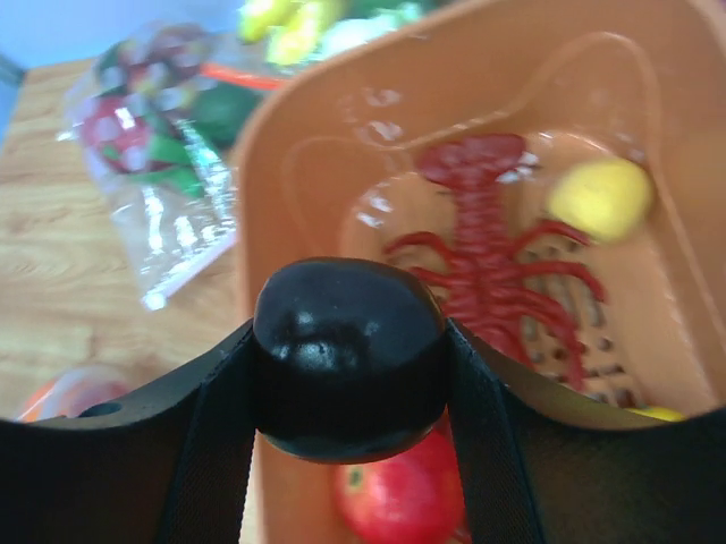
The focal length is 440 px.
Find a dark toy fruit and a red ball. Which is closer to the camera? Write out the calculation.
Dark toy fruit: pixel (349, 340), depth ≈ 11.3 cm
Red ball: pixel (397, 500), depth ≈ 24.8 cm
Comparison: 11.3 < 24.8
Closer: dark toy fruit
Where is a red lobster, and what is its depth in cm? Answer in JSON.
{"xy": [489, 245], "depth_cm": 32.1}
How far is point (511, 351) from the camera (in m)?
0.30
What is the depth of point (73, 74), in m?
0.68
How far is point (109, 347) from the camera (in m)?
0.50
